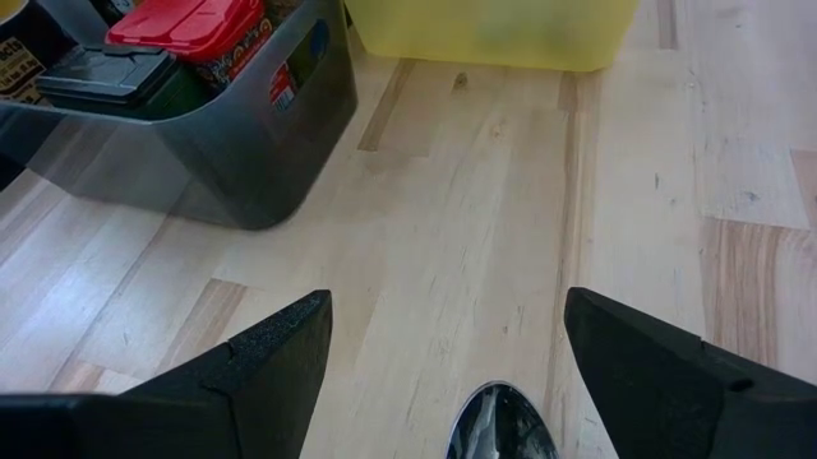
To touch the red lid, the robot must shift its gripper 0.102 m to the left, 0.079 m up and 0.097 m forward.
